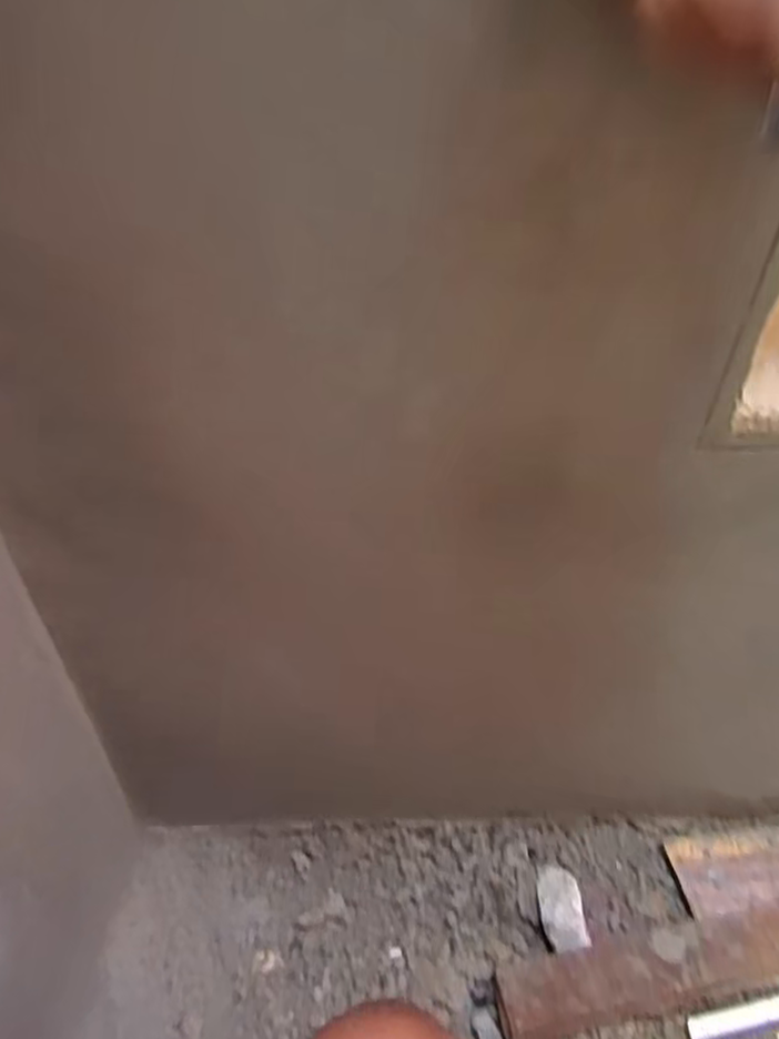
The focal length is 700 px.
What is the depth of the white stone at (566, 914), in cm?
78.5
